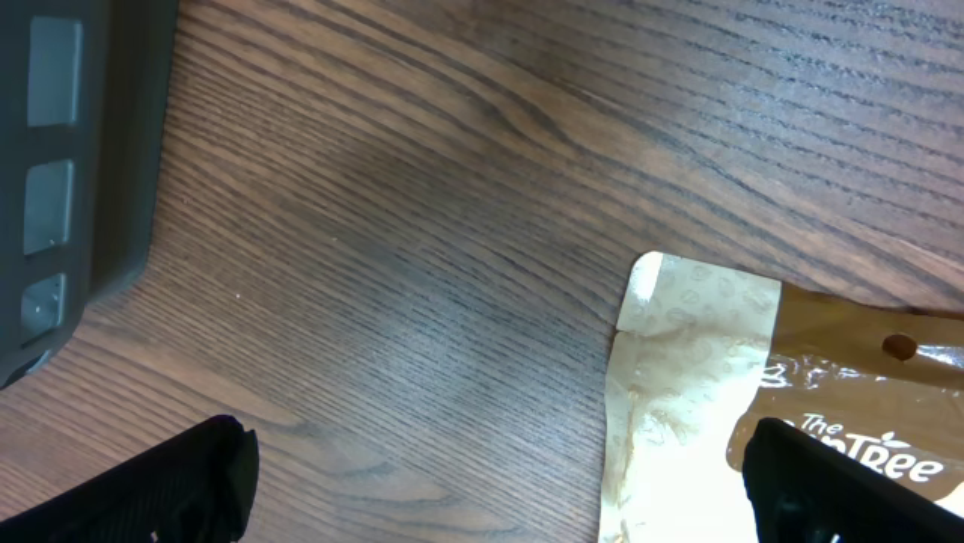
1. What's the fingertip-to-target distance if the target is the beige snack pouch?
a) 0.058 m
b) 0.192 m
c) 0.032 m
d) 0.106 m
d) 0.106 m
